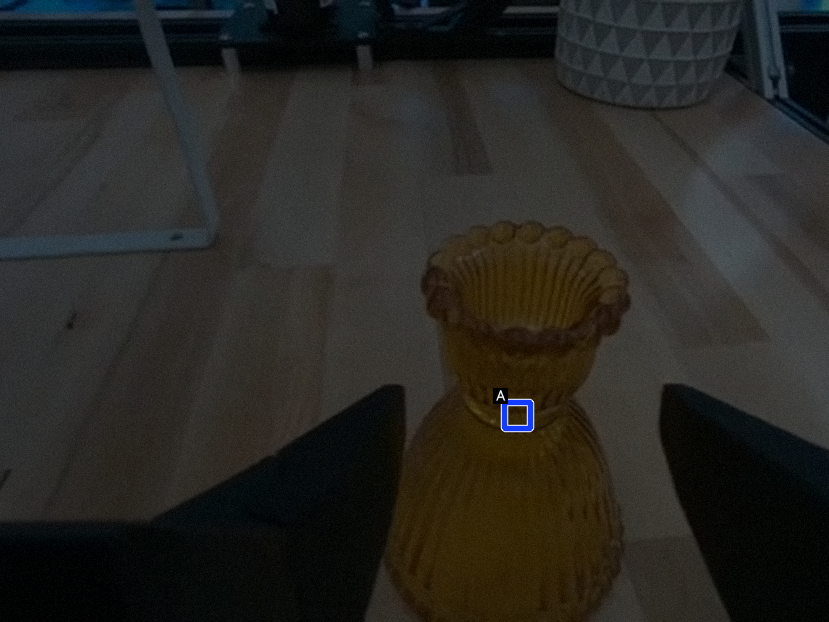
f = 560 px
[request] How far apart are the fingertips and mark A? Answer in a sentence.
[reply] The gap between the jaw tips and mark A is about 0.2 in.
